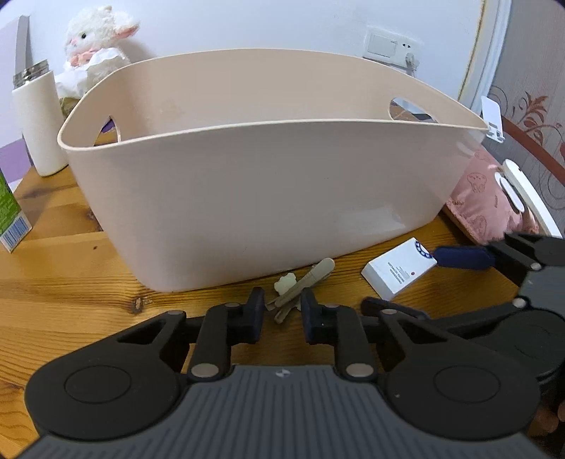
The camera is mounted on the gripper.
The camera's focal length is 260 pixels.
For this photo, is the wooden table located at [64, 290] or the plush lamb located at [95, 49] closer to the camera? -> Looks like the wooden table.
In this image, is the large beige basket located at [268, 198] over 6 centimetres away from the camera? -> Yes
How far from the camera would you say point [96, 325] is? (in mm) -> I'd estimate 136 millimetres.
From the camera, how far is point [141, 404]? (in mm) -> Around 42 millimetres.
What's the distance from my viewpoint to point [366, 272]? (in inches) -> 7.2 inches, roughly.
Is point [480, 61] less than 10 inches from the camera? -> No
